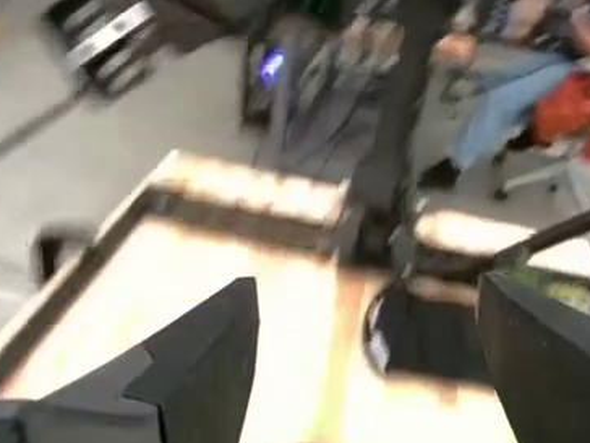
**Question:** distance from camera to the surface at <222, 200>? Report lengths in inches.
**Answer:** 35 in

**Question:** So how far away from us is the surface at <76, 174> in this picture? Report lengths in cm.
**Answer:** 252 cm

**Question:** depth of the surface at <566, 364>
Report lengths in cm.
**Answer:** 7 cm

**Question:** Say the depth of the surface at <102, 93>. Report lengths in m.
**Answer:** 0.29 m

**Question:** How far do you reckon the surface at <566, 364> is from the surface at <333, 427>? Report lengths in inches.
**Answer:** 22 in

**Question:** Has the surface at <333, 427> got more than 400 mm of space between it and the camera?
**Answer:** yep

